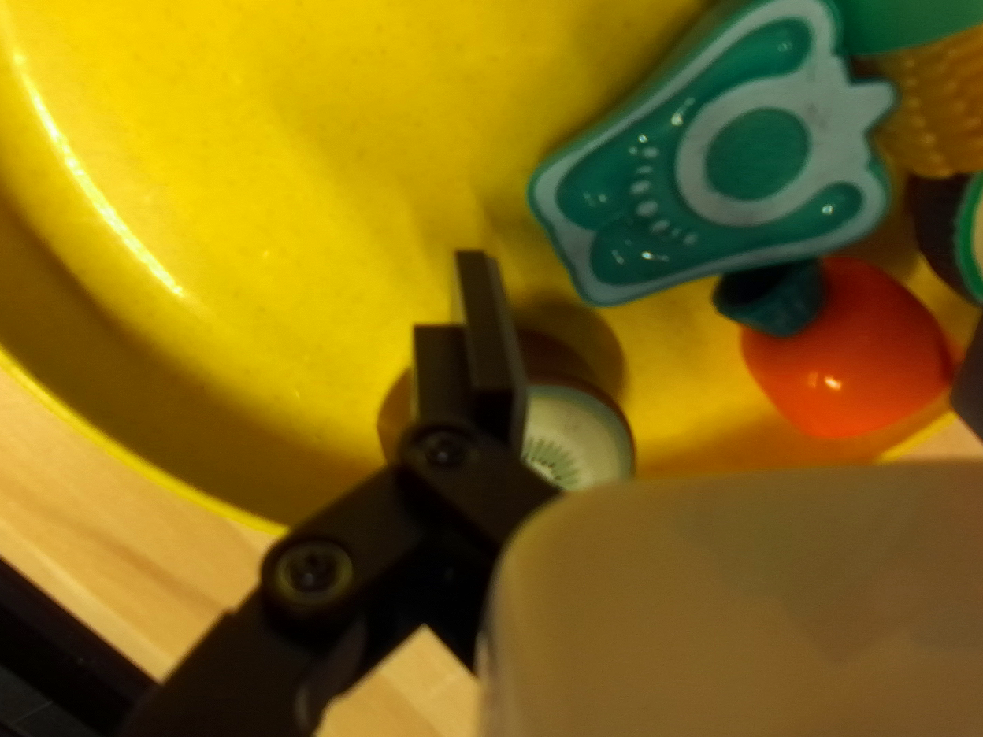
> What would you say the width of the red-orange toy is, in centimetres? Format: JSON
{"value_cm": 3.2}
> What's the range from the camera to the red-orange toy, in centimetres? Format: JSON
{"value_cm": 15.3}
